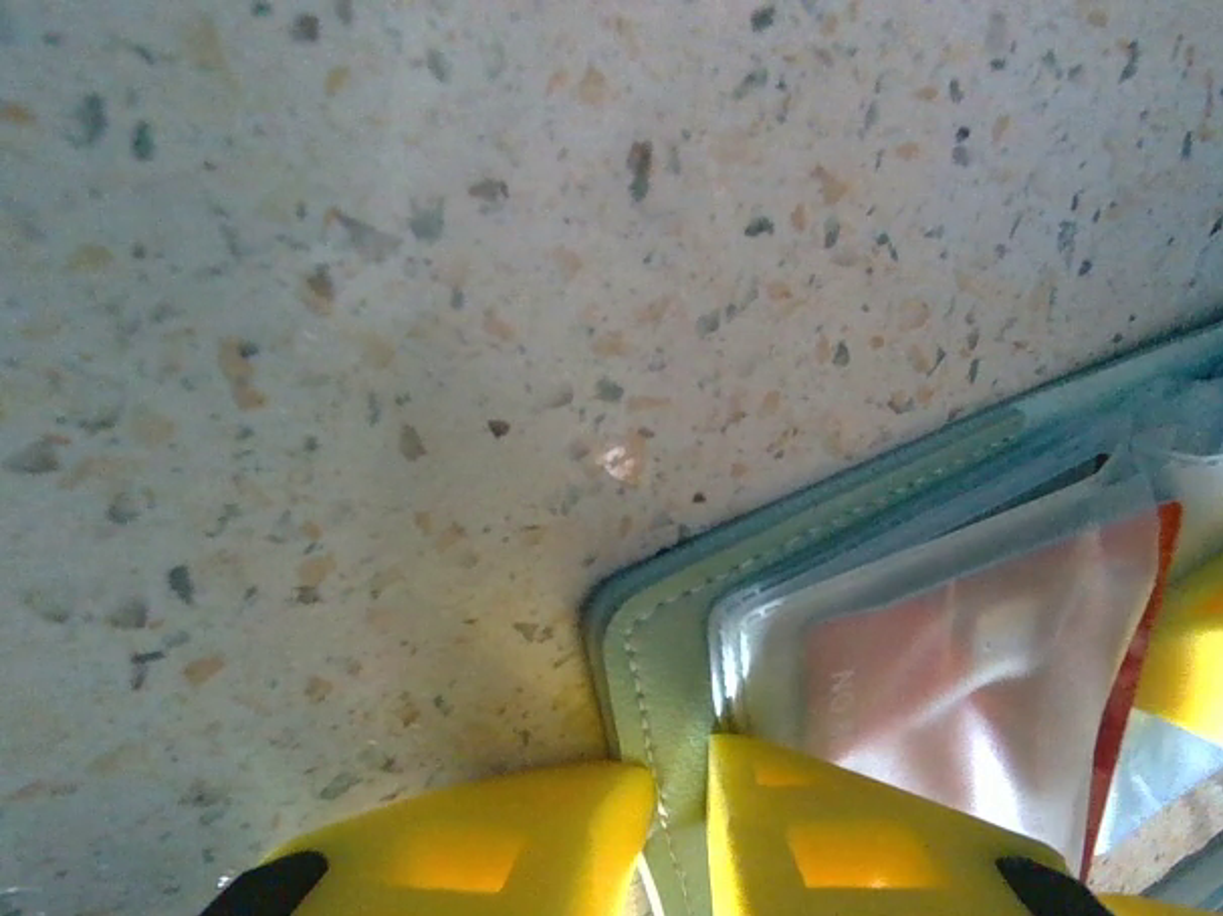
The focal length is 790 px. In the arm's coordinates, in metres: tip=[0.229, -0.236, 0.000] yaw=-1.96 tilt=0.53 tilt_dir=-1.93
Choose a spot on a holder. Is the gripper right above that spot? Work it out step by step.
Holder: at (650, 668)
Going straight down, the gripper lands at: (656, 771)
Offset right in the image: about -0.004 m
Offset up in the image: about 0.020 m
Image right, in the arm's axes = (cos(yaw), sin(yaw)) = (cos(-1.96), sin(-1.96)) = (-0.379, -0.925)
Image up, in the arm's axes = (-sin(yaw), cos(yaw)) = (0.925, -0.379)
Move = offset right * image right + offset up * image up = -0.004 * (-0.379, -0.925) + 0.020 * (0.925, -0.379) = (0.020, -0.004) m
New position = tip + move = (0.229, -0.236) + (0.020, -0.004) = (0.249, -0.240) m
Distance to move = sqrt(0.020^2 + (-0.004)^2) = 0.02040 m
Lined up (within 0.02 m)? 0.02040 >= 0.02, so no
